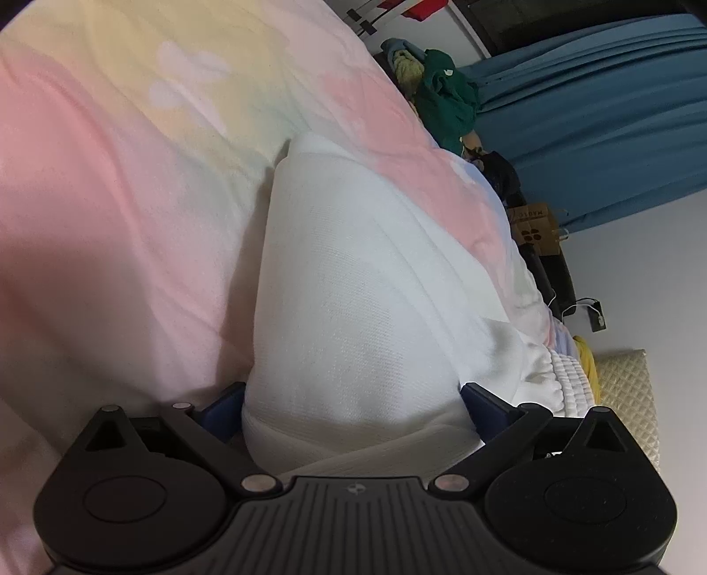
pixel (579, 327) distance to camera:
1722 mm
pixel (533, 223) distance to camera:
1753 mm
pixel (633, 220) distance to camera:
1683 mm
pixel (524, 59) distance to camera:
1110 mm
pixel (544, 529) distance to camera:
42 mm
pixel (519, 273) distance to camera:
694 mm
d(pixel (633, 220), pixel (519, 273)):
1938 mm
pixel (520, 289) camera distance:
674 mm
